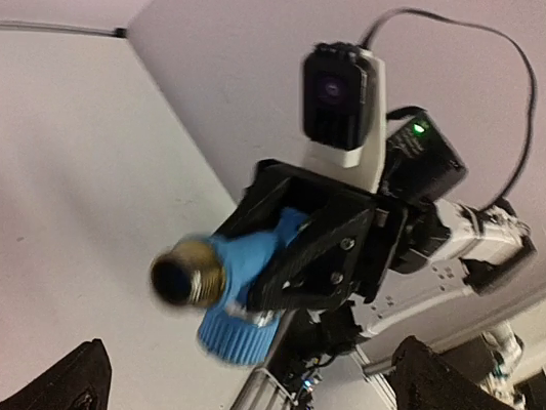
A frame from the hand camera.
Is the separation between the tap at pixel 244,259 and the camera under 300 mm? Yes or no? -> yes
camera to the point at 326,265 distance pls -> About 195 mm from the camera.
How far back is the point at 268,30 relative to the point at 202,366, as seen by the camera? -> Around 241 mm, I think.
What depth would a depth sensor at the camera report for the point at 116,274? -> 401 mm or so.
